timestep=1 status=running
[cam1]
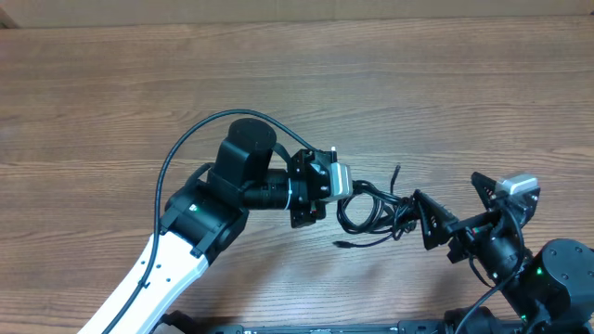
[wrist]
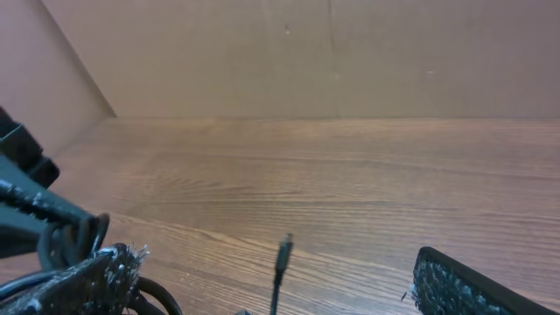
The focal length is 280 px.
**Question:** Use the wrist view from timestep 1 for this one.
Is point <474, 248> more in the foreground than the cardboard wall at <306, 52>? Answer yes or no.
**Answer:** Yes

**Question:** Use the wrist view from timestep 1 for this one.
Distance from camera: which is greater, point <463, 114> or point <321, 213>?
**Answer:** Point <463, 114>

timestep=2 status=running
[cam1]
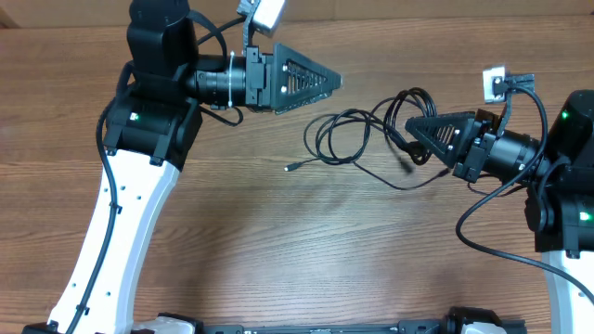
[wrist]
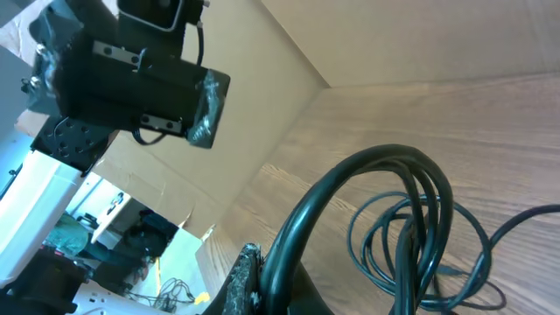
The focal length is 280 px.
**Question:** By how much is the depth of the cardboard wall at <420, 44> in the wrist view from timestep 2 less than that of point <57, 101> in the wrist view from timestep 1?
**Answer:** 0.26 m

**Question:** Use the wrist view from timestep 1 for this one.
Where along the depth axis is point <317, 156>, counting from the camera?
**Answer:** 0.62 m

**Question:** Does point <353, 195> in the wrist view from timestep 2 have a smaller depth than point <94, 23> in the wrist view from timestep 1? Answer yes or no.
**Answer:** Yes

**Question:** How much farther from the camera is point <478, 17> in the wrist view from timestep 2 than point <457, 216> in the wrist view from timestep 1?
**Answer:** 0.07 m

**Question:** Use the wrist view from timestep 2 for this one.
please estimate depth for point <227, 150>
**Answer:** 1.03 m

